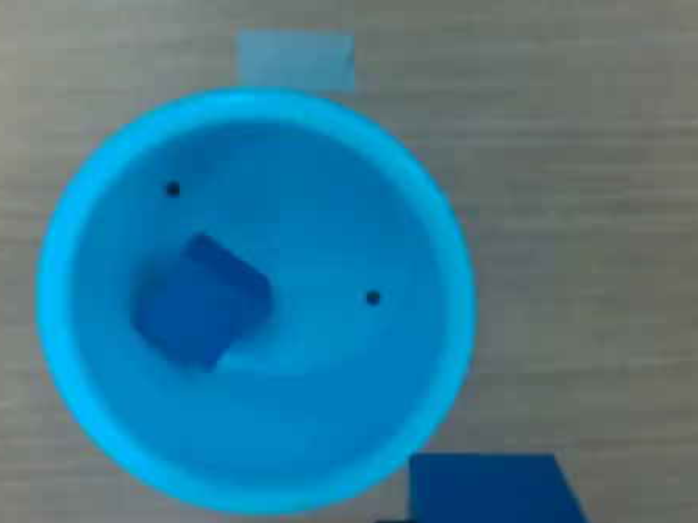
In this image, the depth of the spot at (581, 58) is roughly 27.3 cm.
The camera sees the spot at (241, 295) at a depth of 25.6 cm.
From the spot at (241, 295) to the spot at (548, 378) it is 10.4 cm.
Straight-line distance, the spot at (85, 498) to the spot at (452, 169): 15.8 cm.
The spot at (452, 169) lies at roughly 28.1 cm from the camera.
